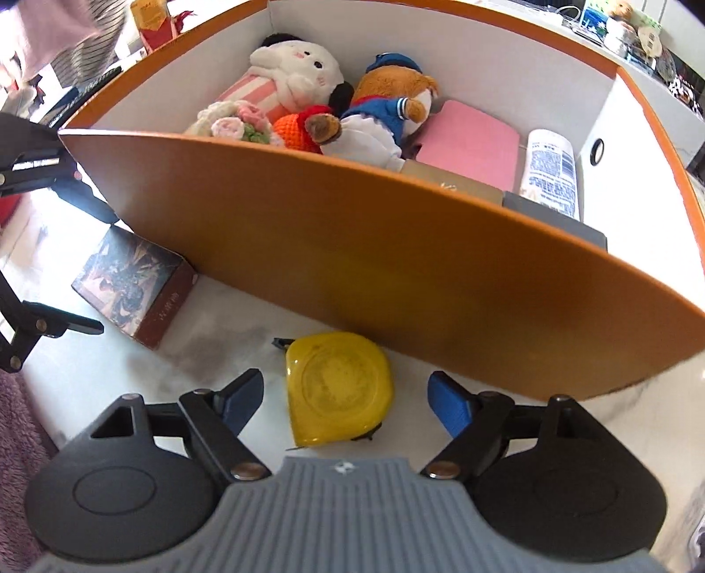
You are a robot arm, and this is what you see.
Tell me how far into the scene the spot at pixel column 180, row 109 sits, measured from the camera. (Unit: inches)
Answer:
I'd say 7 inches.
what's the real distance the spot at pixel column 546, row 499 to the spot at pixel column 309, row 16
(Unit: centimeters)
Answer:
Just about 31 centimeters.
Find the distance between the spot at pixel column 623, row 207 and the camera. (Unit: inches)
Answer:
Maybe 5 inches.
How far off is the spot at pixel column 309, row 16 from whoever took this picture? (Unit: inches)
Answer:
8 inches, roughly.
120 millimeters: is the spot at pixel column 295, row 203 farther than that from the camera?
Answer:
Nope.
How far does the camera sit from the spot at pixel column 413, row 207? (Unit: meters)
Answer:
The spot at pixel column 413, row 207 sits about 0.07 meters away.
